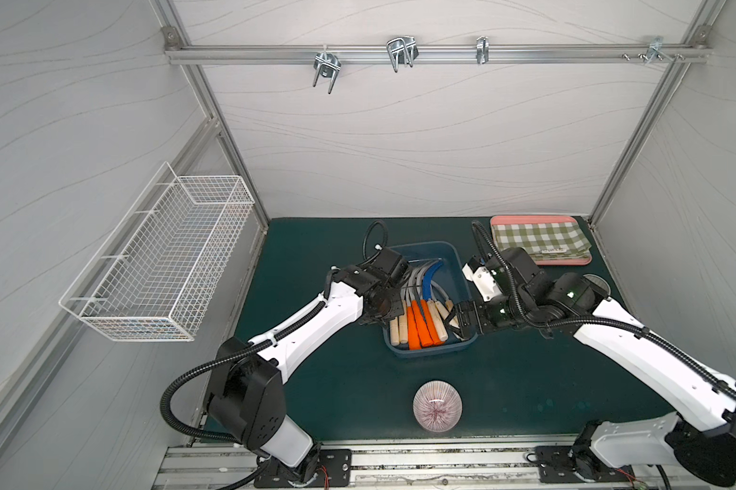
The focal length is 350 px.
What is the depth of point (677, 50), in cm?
81.3
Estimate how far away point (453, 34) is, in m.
0.814
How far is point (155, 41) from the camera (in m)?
0.756
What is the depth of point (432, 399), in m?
0.832
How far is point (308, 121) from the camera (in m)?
0.991
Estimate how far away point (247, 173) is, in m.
1.091
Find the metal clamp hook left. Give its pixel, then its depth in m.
(326, 63), 0.811 m
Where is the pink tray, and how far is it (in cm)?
(496, 221), 124.8 cm
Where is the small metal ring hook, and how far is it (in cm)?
(483, 53), 79.2 cm
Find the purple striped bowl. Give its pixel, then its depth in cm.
(437, 406), 82.4 cm
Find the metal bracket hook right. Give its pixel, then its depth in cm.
(655, 47), 78.0 cm
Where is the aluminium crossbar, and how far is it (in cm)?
(674, 52), 81.2 cm
